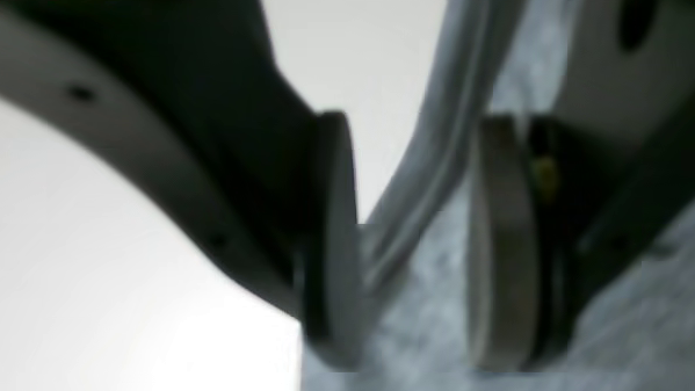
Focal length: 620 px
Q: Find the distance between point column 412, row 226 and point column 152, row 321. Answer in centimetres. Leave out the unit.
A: 14.6
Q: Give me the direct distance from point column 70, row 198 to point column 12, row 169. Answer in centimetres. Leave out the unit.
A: 4.3
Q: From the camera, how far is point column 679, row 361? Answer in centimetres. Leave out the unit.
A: 17.8
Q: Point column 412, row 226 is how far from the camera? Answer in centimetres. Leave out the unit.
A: 22.0
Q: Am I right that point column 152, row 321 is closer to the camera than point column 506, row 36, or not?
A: no
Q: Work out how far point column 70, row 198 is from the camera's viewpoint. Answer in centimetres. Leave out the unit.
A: 33.0
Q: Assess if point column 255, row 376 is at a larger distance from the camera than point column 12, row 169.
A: no
